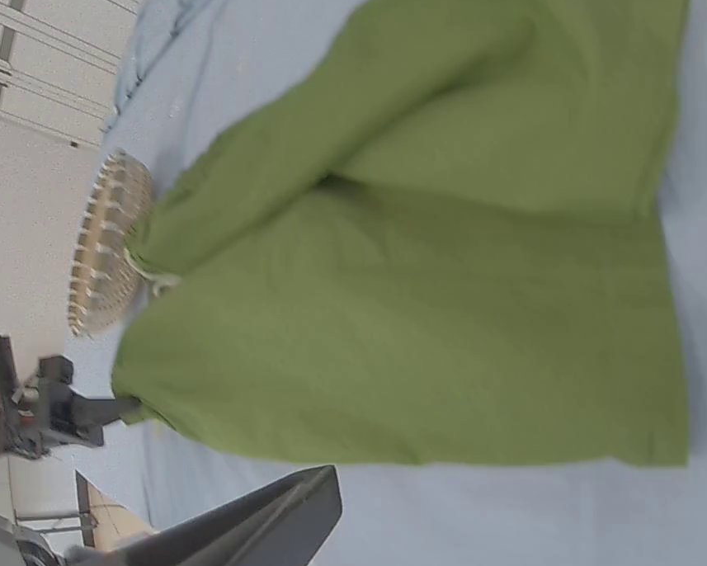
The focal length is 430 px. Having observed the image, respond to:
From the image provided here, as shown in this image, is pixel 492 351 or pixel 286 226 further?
pixel 286 226

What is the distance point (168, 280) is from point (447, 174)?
0.29 metres

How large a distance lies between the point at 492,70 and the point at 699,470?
0.686 feet

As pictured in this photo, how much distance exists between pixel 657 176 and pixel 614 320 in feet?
0.20

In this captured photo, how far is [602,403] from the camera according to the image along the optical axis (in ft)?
0.46

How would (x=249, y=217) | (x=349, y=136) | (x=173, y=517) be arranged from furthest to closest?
1. (x=173, y=517)
2. (x=249, y=217)
3. (x=349, y=136)

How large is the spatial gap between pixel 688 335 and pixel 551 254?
0.221ft

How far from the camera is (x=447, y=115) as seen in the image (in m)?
0.20

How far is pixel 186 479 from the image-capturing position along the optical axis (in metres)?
0.43

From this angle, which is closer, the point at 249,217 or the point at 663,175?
the point at 663,175

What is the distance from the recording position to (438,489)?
20.5 cm

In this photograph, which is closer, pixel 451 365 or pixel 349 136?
pixel 451 365

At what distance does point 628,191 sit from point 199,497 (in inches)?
17.29

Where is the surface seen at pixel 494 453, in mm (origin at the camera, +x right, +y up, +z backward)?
(57, -75, -173)

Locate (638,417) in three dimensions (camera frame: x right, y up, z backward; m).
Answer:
(0.100, -0.052, -0.129)

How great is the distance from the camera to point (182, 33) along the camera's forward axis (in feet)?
2.92

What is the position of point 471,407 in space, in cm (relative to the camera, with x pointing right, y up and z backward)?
(4.9, -5.5, -17.9)

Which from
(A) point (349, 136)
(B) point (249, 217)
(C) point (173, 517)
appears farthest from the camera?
(C) point (173, 517)

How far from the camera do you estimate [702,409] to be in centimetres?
11.8

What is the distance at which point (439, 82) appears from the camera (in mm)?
213

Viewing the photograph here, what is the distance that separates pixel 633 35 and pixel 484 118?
0.08 metres

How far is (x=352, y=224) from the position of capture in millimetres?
239

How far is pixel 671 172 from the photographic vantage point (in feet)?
0.46
